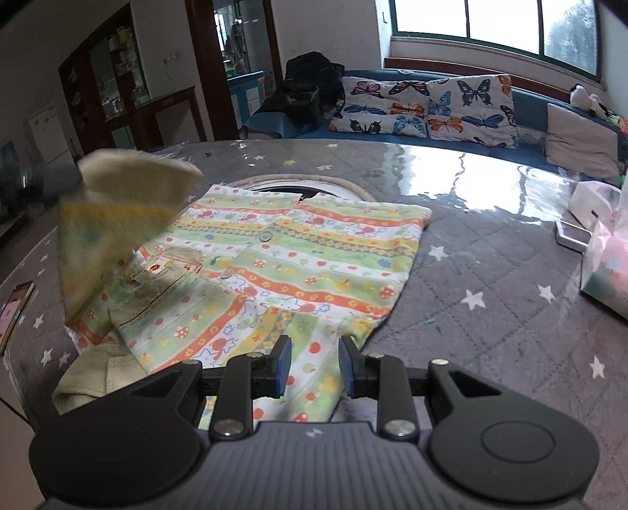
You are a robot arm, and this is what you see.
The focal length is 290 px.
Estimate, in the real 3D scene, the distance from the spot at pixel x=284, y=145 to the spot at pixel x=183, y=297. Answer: A string stretched from the spot at pixel x=284, y=145 to the spot at pixel x=183, y=297 would measure 44 cm.
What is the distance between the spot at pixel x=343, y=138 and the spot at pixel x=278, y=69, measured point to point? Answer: The distance from the spot at pixel x=343, y=138 to the spot at pixel x=278, y=69 is 105 cm.
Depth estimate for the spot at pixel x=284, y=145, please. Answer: The spot at pixel x=284, y=145 lies at roughly 58 cm from the camera.
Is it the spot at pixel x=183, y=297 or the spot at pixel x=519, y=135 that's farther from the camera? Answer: Between the spot at pixel x=183, y=297 and the spot at pixel x=519, y=135, the greater distance from the camera belongs to the spot at pixel x=519, y=135.
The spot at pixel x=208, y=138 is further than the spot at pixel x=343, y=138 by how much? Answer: The spot at pixel x=208, y=138 is farther from the camera than the spot at pixel x=343, y=138 by 111 cm.
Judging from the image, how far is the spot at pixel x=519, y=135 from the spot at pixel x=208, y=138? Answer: From the spot at pixel x=519, y=135 to the spot at pixel x=208, y=138 it is 282 cm.
